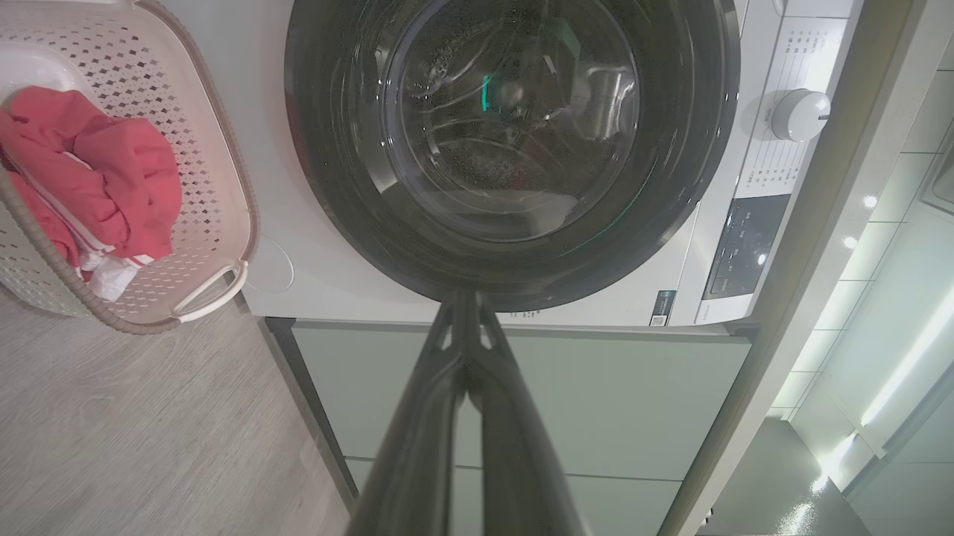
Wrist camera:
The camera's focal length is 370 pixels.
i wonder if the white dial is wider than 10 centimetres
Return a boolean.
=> False
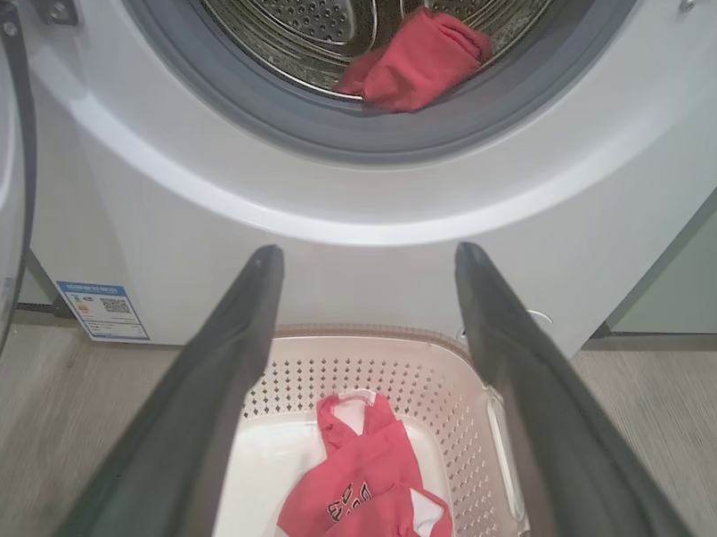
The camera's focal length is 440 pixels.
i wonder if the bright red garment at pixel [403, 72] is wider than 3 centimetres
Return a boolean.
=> True
